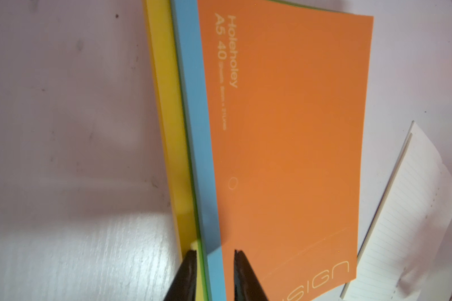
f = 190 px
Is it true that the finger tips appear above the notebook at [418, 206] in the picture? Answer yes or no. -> No.
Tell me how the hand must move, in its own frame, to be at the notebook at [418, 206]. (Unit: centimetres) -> 31.3 cm right, then 10.9 cm down, then 16.3 cm forward.
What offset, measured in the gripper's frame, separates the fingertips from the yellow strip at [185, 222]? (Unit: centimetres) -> 1.4 cm left, then 1.9 cm up, then 0.6 cm forward.
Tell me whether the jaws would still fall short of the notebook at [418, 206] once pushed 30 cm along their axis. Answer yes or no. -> No.
